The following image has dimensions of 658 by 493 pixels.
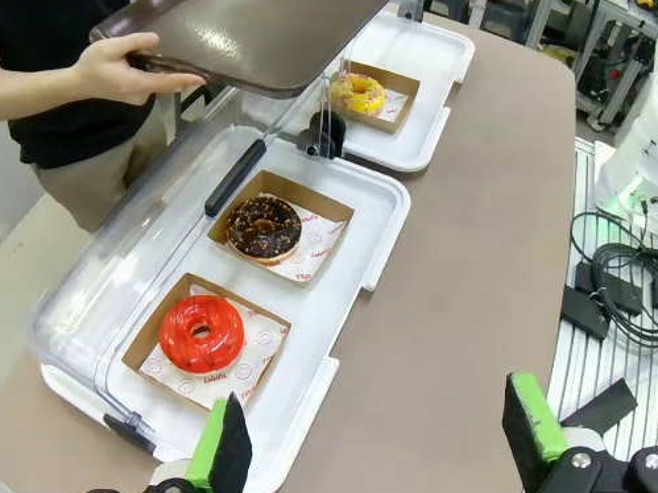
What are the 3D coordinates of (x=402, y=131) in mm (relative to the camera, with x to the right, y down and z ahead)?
(118, -185, 745)

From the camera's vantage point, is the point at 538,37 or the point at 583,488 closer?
the point at 583,488

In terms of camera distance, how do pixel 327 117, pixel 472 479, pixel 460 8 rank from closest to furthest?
pixel 472 479 < pixel 327 117 < pixel 460 8

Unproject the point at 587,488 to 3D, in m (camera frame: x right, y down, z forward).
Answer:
(0.058, 0.054, 0.086)

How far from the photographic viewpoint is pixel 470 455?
475 millimetres

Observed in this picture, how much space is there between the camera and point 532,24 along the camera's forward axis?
2216 millimetres

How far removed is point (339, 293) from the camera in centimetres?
56.6

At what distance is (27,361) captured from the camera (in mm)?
479

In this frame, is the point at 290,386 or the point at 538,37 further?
the point at 538,37

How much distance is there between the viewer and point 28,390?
1.508ft

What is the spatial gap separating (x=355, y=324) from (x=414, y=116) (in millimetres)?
395

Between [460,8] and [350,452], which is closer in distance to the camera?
[350,452]

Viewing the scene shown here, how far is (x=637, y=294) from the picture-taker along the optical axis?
2.531 feet

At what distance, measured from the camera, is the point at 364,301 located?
57.3 centimetres

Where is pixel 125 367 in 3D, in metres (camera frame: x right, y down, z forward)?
(-0.224, 0.132, 0.483)

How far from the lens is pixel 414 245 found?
2.056 ft

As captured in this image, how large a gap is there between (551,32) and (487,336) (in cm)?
279.4

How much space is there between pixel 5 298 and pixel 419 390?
1587 millimetres

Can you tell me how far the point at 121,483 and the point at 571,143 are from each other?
0.882 meters

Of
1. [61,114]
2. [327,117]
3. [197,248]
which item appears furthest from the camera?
[61,114]

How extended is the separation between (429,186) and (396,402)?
1.081 ft

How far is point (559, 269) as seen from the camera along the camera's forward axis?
629 mm

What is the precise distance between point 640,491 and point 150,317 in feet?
1.631
